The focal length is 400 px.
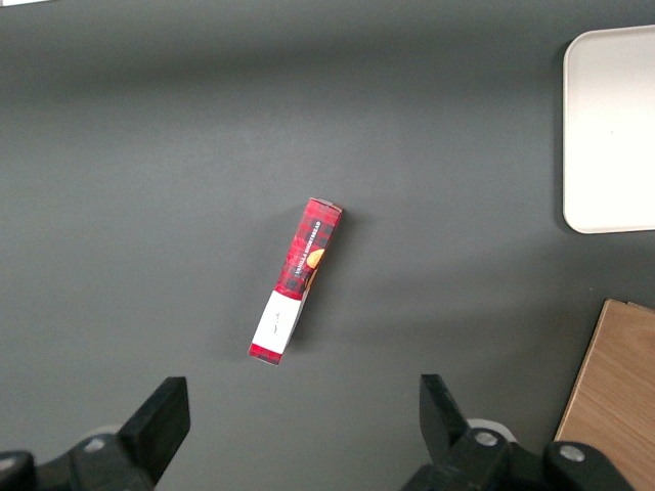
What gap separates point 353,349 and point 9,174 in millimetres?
555

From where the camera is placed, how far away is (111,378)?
23.74 inches

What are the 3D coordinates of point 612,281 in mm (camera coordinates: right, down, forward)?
(399, 44, 558)

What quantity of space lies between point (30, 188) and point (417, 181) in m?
0.552

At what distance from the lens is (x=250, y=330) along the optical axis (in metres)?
0.587

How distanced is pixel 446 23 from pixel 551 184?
258 millimetres

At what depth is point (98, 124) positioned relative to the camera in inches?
21.81

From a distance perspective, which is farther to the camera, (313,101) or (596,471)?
(313,101)

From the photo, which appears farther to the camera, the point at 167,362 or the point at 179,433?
the point at 167,362

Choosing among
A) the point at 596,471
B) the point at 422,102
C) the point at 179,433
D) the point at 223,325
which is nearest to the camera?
the point at 596,471

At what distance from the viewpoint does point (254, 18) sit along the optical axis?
52.9 centimetres

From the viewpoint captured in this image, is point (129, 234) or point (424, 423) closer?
point (424, 423)

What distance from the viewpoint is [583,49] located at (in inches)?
20.37

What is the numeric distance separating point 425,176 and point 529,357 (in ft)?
0.996

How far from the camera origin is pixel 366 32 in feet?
1.721

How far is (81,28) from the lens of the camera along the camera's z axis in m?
0.538

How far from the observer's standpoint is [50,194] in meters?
0.568

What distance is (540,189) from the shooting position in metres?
0.544

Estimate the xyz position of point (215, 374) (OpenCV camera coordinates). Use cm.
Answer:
(-17.3, 18.7, 59.5)

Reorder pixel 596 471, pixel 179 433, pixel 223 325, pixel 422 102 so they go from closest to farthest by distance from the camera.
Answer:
pixel 596 471 → pixel 179 433 → pixel 422 102 → pixel 223 325

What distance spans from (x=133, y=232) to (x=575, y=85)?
641 millimetres

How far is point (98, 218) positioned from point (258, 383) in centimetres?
33.5

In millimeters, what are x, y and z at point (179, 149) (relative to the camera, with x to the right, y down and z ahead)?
(-211, -141, 554)
